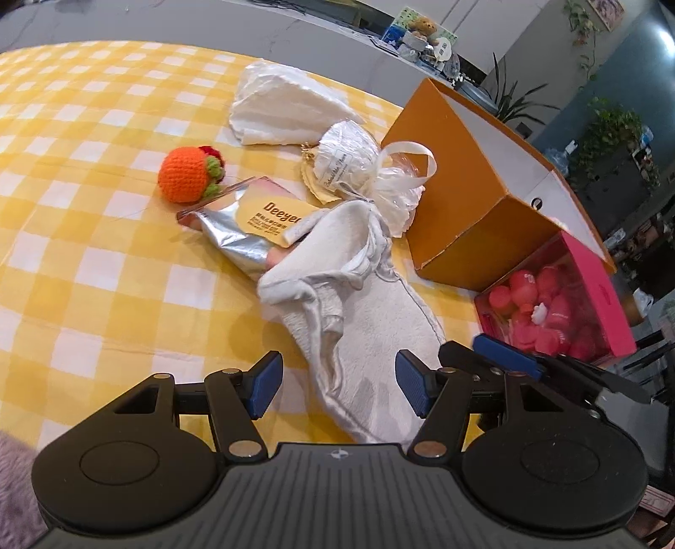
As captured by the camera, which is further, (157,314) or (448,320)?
(448,320)

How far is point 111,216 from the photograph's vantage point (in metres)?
0.170

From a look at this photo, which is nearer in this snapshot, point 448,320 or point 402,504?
point 402,504

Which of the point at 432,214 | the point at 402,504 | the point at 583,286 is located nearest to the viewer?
the point at 402,504

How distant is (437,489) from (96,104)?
382 millimetres

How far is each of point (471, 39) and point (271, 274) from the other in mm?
2024

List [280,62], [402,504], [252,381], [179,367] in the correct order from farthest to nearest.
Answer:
[280,62] > [179,367] > [252,381] > [402,504]

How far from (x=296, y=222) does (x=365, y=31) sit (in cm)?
178.7

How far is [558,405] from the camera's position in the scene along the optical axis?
65mm

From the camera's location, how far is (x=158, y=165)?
20.8 cm

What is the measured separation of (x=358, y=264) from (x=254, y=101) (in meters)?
0.185

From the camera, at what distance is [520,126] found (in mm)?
1835

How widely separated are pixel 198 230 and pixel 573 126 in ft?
8.972

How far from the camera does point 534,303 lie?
0.811ft

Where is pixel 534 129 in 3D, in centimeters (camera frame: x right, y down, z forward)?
(149.3, -116.8, 183.2)

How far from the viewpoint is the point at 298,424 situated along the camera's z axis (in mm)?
163

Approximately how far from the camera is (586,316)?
194mm

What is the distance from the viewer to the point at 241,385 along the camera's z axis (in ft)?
0.315

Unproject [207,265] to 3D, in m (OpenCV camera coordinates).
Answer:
(-0.084, -0.011, 0.187)

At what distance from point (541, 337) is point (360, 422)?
0.581 ft

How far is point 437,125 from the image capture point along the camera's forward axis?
0.889 feet

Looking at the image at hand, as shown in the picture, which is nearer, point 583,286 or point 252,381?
point 252,381

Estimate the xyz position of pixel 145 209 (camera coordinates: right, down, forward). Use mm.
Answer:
(-135, -51, 185)
